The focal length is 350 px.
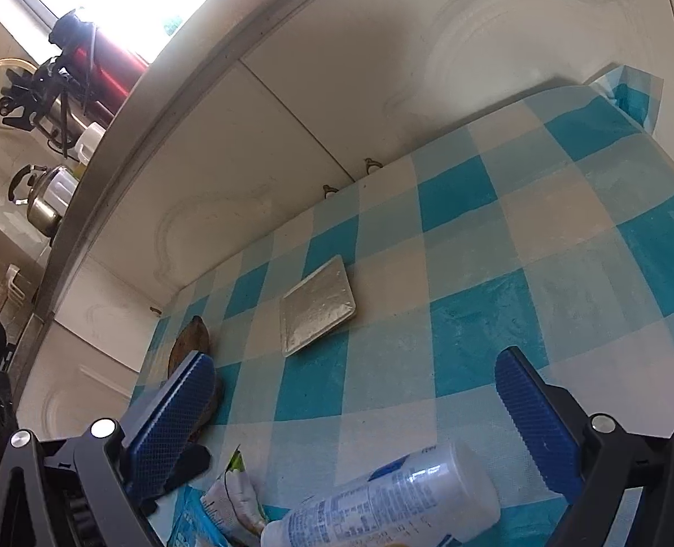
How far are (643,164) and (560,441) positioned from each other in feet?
0.556

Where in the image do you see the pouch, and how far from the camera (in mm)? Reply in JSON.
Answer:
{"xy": [319, 305], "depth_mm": 239}

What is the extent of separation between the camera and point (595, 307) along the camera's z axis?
122 mm

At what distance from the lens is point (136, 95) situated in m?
0.251

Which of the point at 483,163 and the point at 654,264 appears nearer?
the point at 654,264

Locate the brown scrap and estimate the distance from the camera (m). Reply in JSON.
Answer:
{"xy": [189, 339], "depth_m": 0.326}

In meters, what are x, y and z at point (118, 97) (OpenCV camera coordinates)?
(-0.515, -0.397, 0.614)

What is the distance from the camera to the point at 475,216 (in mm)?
204

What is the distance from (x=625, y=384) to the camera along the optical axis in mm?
95

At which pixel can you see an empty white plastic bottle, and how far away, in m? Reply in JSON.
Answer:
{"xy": [384, 508], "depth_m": 0.096}

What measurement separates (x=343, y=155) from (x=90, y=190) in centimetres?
30.8

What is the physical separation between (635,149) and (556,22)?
0.486 ft

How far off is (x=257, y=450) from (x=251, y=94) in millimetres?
286

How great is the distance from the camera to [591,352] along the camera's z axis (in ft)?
0.371

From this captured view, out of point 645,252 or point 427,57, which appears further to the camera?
point 427,57

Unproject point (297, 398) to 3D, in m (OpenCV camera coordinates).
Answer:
(-0.026, 0.080, 0.212)

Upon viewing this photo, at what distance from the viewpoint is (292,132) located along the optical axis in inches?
12.03

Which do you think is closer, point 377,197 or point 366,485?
point 366,485

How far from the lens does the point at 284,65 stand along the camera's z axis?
10.01 inches

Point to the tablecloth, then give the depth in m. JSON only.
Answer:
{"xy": [554, 289], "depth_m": 0.142}

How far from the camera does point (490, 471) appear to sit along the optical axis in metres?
0.114

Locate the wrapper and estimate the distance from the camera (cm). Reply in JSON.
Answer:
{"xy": [235, 494], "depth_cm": 16.1}
